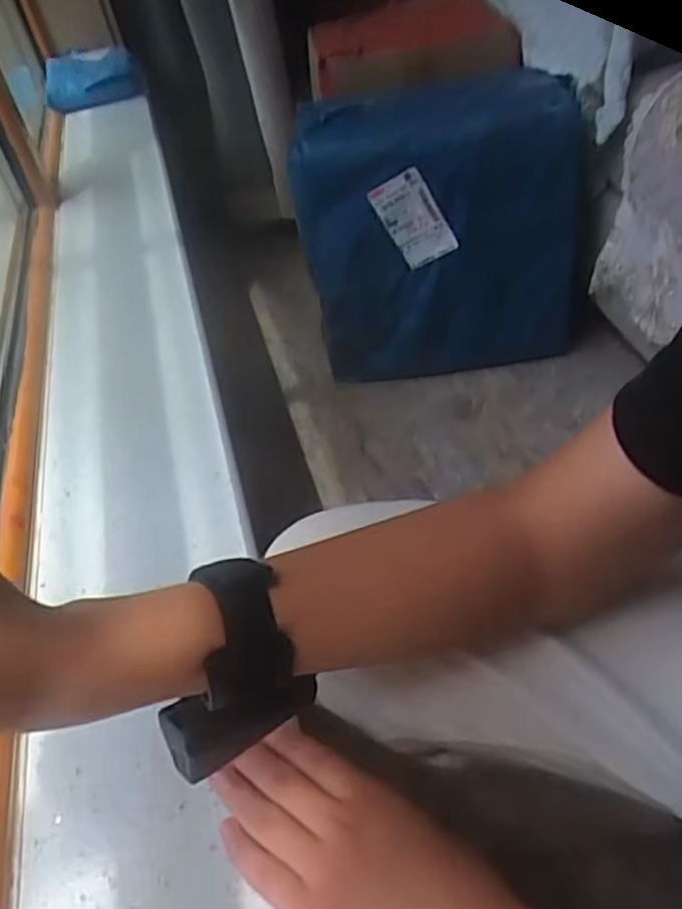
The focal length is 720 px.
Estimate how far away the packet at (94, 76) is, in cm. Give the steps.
Opposite edges: (45, 90), (138, 67)
True size ≈ 16.7 cm
Apparent size = √((138 − 45)² + (90 − 67)²) = 96 px
Depth = focal length × true size ÷ apparent size = 720 × 16.7 ÷ 96 = 125.2 cm
